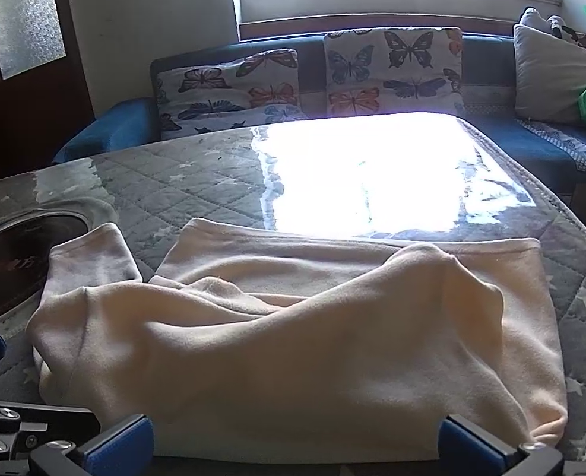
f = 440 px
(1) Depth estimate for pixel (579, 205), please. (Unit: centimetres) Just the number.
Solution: 143
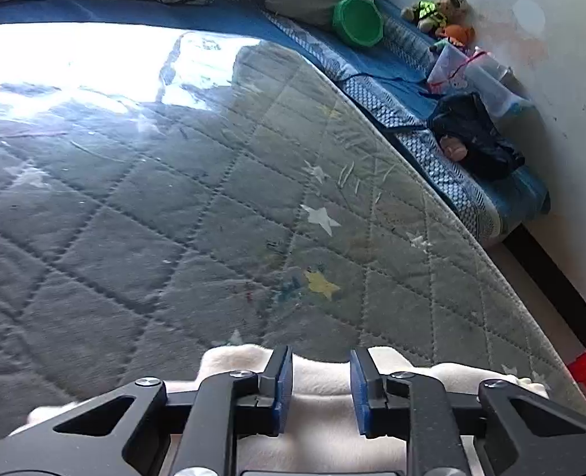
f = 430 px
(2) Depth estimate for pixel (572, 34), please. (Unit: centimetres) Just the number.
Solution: 146
